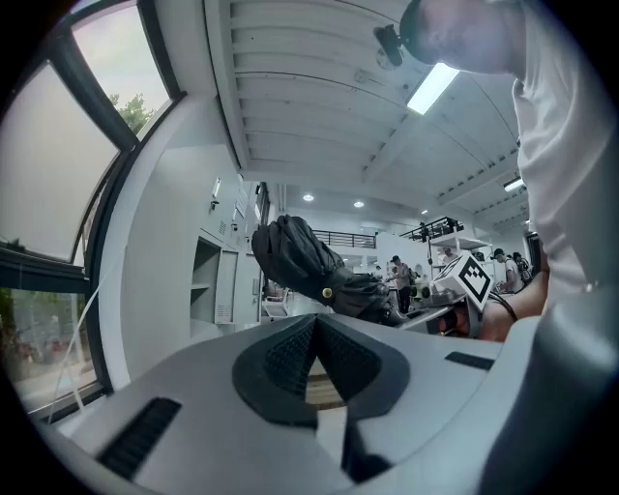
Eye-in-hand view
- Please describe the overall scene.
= A gripper with dark, textured fingers is in the foreground of a bright white room, with a folded black fabric item just beyond it. A person in a white top is close by on the right, and other people are in the background. Dark-framed windows and pale cabinets line the left side.
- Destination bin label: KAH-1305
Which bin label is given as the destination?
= The destination bin label is KAH-1305.
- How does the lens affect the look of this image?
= The wide fisheye lens bends straight lines and leaves the corners dark.
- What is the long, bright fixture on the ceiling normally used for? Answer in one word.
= Lighting
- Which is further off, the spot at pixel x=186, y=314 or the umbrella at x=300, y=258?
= spot at pixel x=186, y=314
